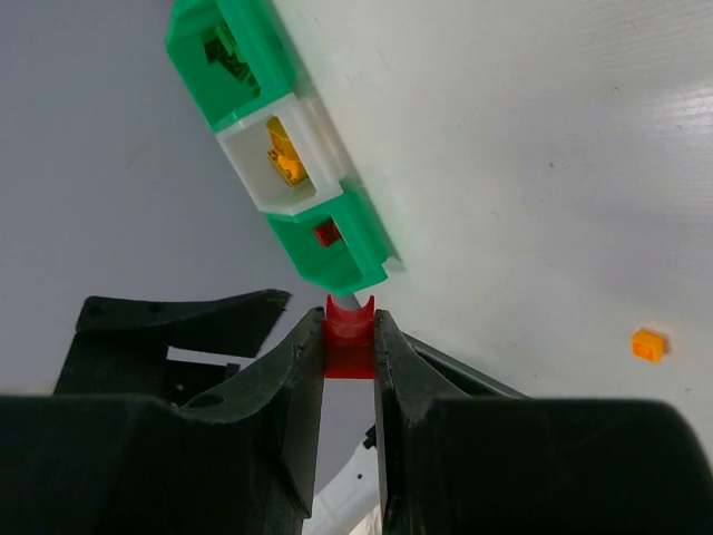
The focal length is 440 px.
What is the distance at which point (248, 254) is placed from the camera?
29.10 inches

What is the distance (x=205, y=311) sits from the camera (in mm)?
233

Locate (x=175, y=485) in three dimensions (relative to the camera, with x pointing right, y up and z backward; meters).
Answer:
(-0.013, -0.015, -0.030)

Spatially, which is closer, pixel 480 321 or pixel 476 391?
pixel 480 321

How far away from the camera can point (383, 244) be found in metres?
0.547

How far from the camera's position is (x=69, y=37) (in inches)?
22.75

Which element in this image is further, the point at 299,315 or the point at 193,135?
the point at 299,315

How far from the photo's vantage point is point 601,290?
0.303 metres

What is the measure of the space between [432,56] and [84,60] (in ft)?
1.757

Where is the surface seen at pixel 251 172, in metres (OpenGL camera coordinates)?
(-0.159, 0.129, -0.609)

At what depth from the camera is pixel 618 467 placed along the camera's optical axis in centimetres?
3.1

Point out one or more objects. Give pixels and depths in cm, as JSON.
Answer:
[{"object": "containers", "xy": [373, 251], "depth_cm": 53.2}, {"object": "red lego", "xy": [348, 352], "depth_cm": 10.4}]

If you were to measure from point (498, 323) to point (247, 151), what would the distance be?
40.0cm

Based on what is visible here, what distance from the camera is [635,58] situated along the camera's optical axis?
201mm

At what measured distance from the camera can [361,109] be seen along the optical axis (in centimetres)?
41.3

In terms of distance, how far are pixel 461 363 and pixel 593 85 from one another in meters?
0.423

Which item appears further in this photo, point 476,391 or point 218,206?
point 218,206

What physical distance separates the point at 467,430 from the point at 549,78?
25.7cm
